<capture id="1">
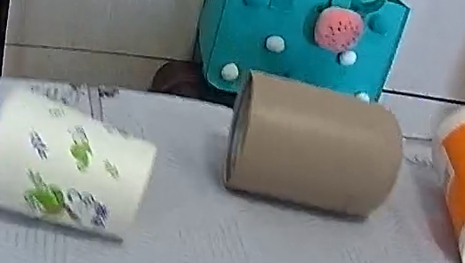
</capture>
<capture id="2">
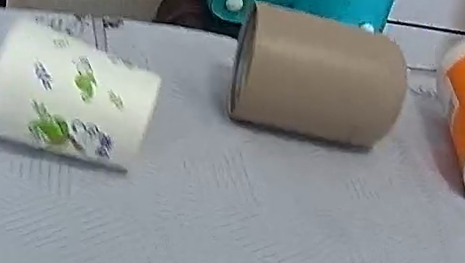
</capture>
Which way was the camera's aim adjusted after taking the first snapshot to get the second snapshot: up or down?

Down

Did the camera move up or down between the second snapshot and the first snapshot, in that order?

Up

